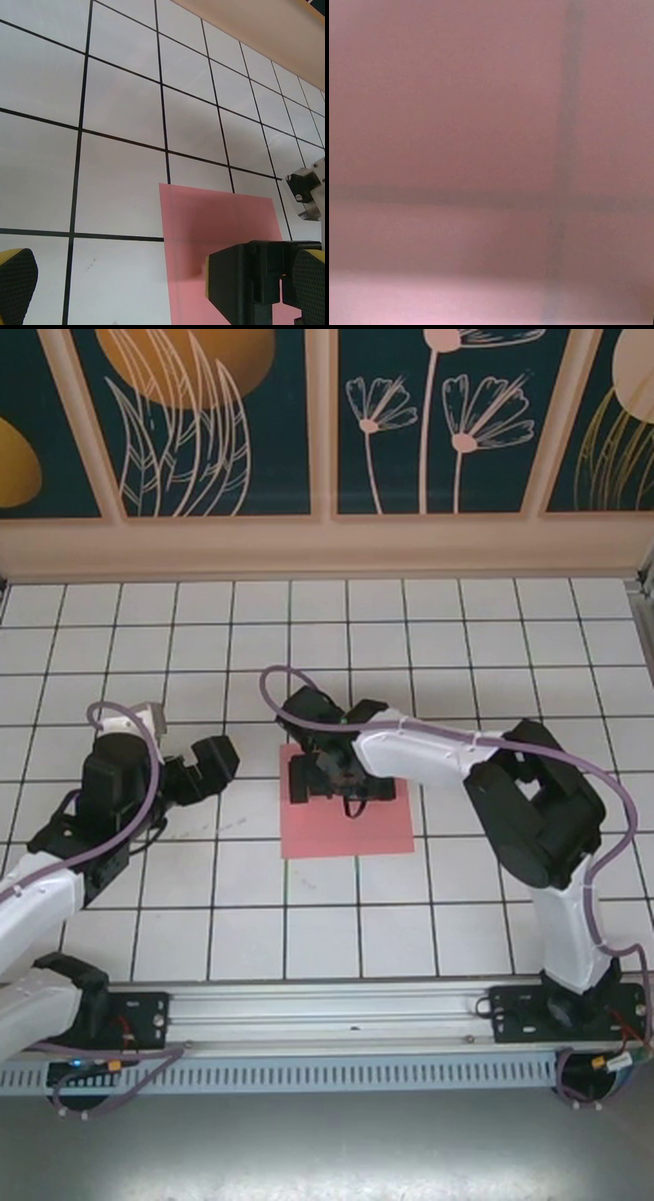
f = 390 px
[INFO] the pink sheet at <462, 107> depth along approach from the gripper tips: 2.1 centimetres.
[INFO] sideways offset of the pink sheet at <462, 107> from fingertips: Left by 0.2 centimetres.
